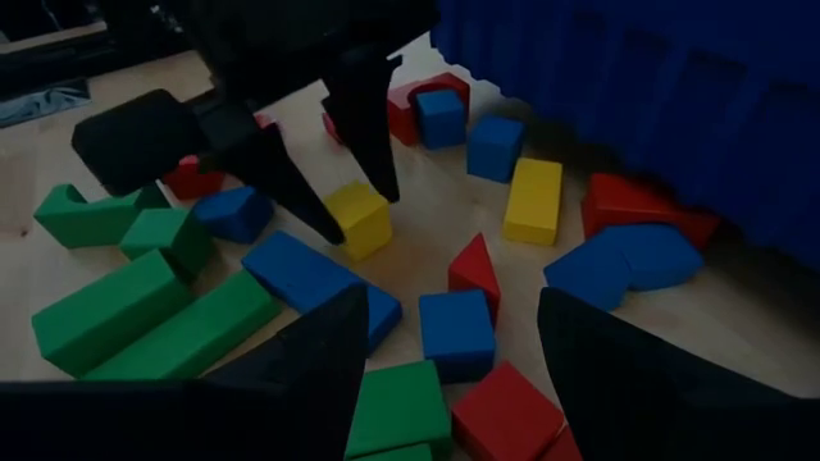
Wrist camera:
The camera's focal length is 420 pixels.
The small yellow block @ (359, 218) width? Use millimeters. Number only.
28
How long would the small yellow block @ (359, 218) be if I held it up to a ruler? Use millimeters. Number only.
41
